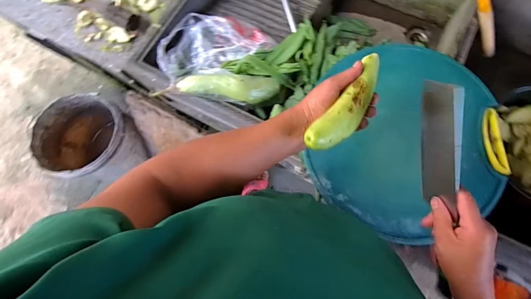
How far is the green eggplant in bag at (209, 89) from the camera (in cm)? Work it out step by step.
Opposite edges: (153, 95), (280, 84)
True size ≈ 25.0 cm
Apparent size = √((280 - 153)² + (95 - 84)²) = 127 px
Focal length ≈ 310 px
Depth = focal length × true size / apparent size = 310 × 25.0 / 127 = 61.0 cm
